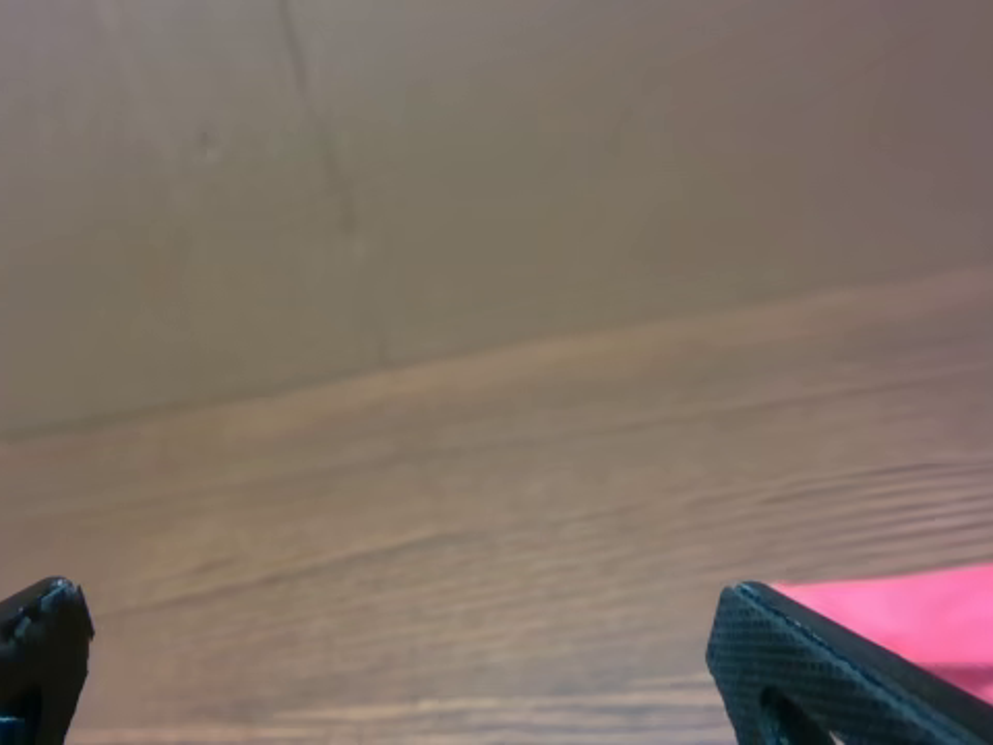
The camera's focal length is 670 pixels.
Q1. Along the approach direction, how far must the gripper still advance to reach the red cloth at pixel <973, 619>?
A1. Approx. 137 millimeters.

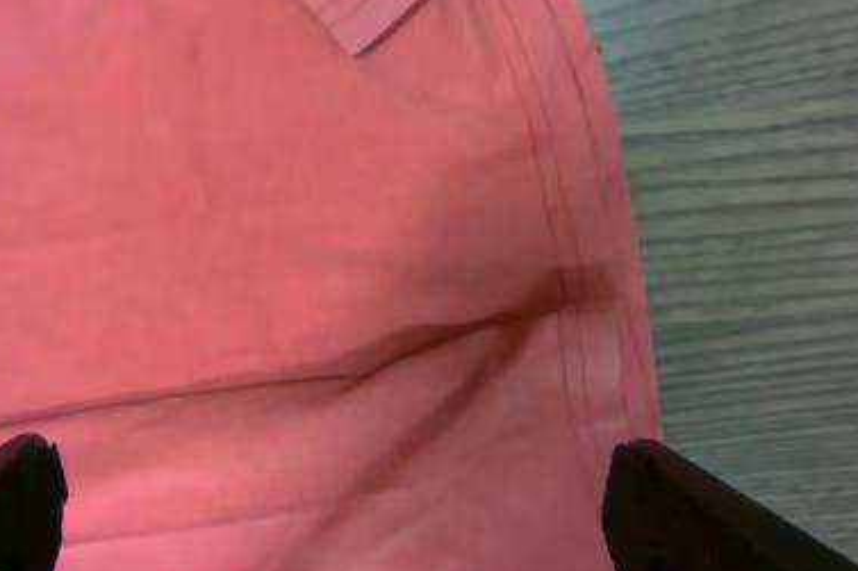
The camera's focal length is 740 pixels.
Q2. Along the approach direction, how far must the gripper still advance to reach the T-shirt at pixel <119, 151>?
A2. Approx. 198 millimeters.

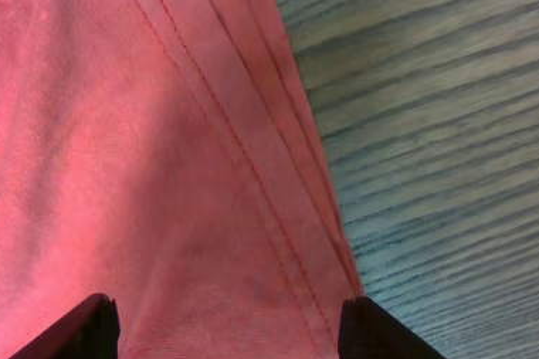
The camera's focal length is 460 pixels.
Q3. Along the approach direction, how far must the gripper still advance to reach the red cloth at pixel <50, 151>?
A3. Approx. 68 millimeters.

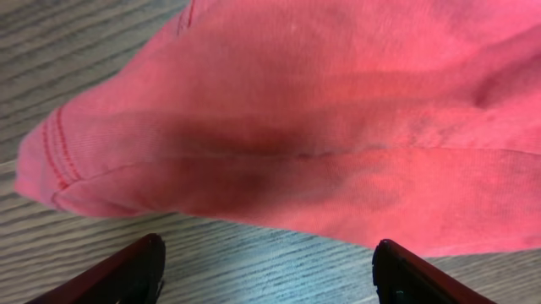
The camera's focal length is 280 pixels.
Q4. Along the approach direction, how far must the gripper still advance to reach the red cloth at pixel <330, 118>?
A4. Approx. 57 millimeters.

